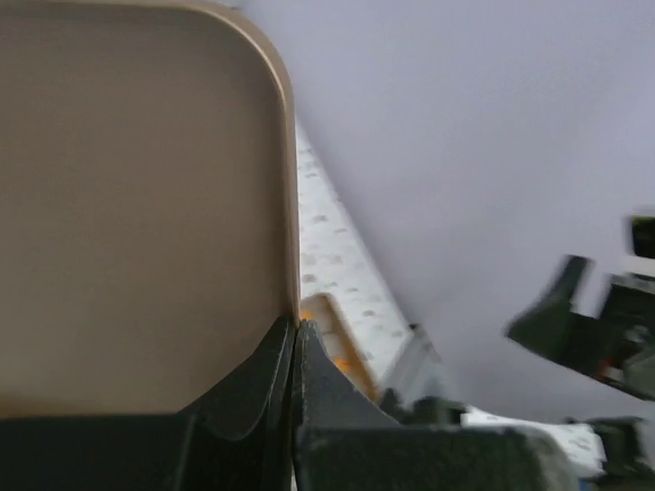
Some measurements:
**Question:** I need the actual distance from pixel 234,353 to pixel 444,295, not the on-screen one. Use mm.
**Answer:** ~787 millimeters

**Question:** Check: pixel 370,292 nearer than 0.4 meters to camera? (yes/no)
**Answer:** No

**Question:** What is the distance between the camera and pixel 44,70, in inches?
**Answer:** ~4 inches

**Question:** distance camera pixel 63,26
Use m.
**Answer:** ~0.10 meters

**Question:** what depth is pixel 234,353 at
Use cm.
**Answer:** ~15 centimeters

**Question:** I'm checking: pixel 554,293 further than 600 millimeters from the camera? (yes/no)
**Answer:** No

